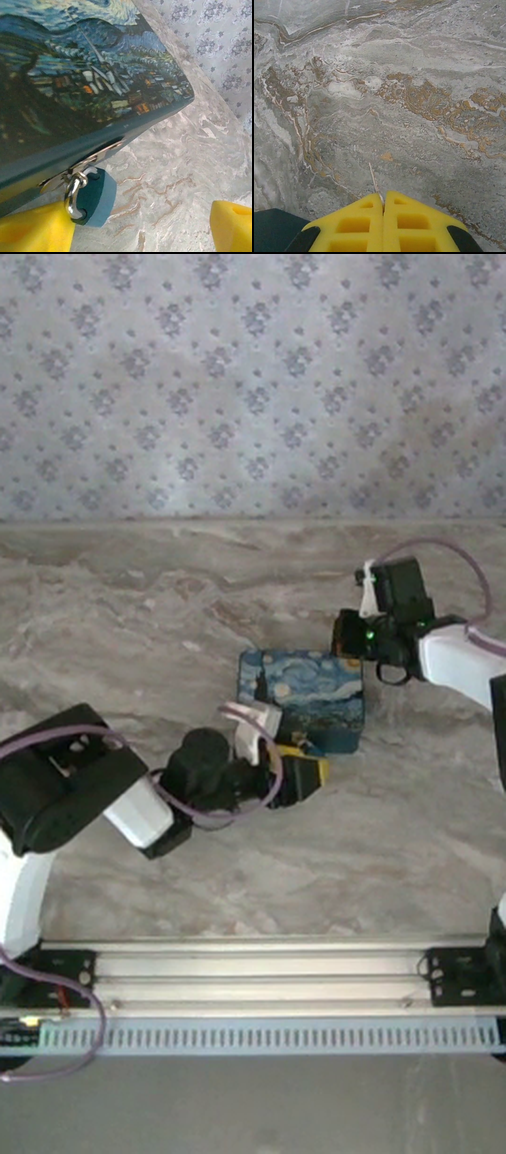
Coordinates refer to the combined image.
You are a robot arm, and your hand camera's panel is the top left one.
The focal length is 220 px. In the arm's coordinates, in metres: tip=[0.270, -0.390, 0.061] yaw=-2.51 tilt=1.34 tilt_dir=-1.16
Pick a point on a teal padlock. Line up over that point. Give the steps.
Teal padlock: at (95, 197)
Going straight down, the gripper lands at: (88, 239)
Error right in the image: about -0.020 m, after correcting for the viewing angle (in raw pixels, the point is right of the landing spot)
Error up in the image: about 0.003 m
Image right, in the arm's axes = (cos(yaw), sin(yaw)) = (cos(-2.51), sin(-2.51)) = (-0.807, -0.590)
Image up, in the arm's axes = (-sin(yaw), cos(yaw)) = (0.590, -0.807)
Move = error right * image right + error up * image up = -0.020 * (-0.807, -0.590) + 0.003 * (0.590, -0.807) = (0.018, 0.009) m
New position = tip + move = (0.270, -0.390) + (0.018, 0.009) = (0.288, -0.381) m
Distance to move = sqrt(0.018^2 + 0.009^2) = 0.02012 m
Lined up already (within 0.02 m)? 0.02012 >= 0.02, so no
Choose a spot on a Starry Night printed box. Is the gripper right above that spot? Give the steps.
Starry Night printed box: at (70, 82)
Going straight down, the gripper lands at: (88, 239)
Error right in the image: about -0.054 m
Error up in the image: about 0.005 m
Image right, in the arm's axes = (cos(yaw), sin(yaw)) = (cos(-2.51), sin(-2.51)) = (-0.807, -0.590)
Image up, in the arm's axes = (-sin(yaw), cos(yaw)) = (0.590, -0.807)
Move = error right * image right + error up * image up = -0.054 * (-0.807, -0.590) + 0.005 * (0.590, -0.807) = (0.047, 0.028) m
New position = tip + move = (0.270, -0.390) + (0.047, 0.028) = (0.317, -0.362) m
Distance to move = sqrt(0.047^2 + 0.028^2) = 0.055 m
Lined up (within 0.02 m)? 0.055 >= 0.02, so no
